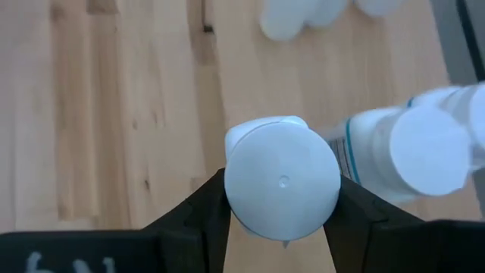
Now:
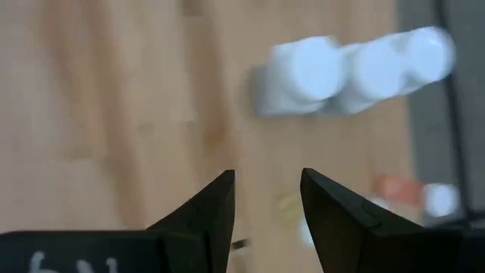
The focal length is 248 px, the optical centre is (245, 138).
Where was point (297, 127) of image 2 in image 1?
hidden
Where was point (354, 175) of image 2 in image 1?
hidden
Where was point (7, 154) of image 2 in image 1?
[12, 205]
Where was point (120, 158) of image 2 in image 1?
[127, 215]
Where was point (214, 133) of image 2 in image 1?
hidden
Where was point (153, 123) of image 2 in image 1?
[167, 178]
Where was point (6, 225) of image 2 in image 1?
out of view
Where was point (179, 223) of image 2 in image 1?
on the gripper
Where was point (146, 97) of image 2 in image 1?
[163, 149]
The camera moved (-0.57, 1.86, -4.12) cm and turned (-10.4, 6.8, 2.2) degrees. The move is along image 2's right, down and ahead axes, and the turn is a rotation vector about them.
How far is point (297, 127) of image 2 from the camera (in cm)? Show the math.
Same point in image 1: hidden, so can't triangulate
Depth by eye ≈ 39.3 cm
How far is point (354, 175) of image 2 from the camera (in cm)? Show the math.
Same point in image 1: hidden, so can't triangulate
Depth by eye ≈ 41.6 cm
